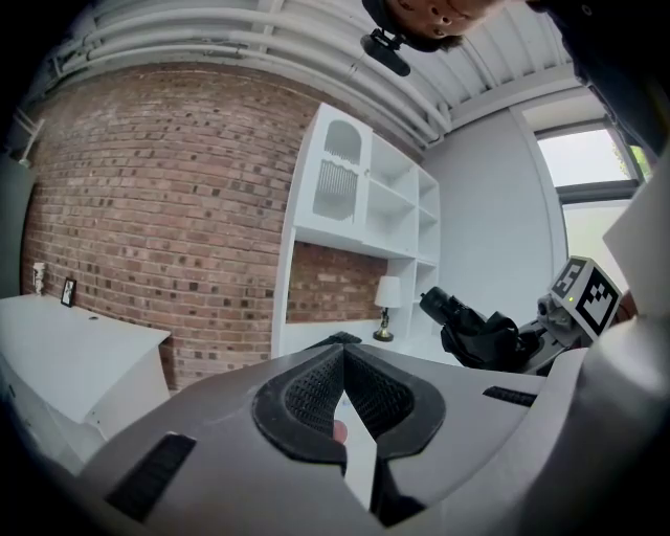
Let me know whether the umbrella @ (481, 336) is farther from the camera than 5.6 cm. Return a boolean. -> True
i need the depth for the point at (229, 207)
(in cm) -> 67.0 cm
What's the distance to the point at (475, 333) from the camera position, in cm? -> 14.2 cm
